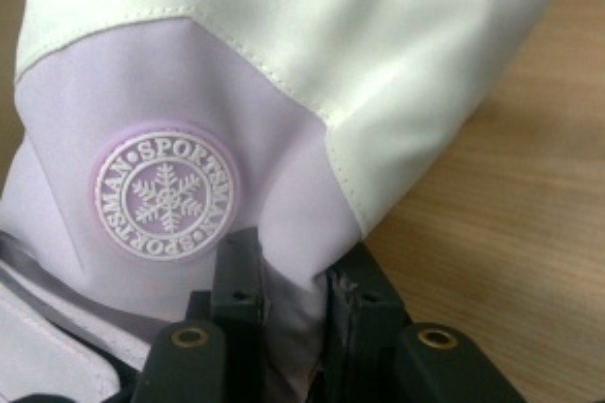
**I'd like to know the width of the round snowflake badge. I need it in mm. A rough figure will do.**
28 mm

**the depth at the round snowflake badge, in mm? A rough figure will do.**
88 mm

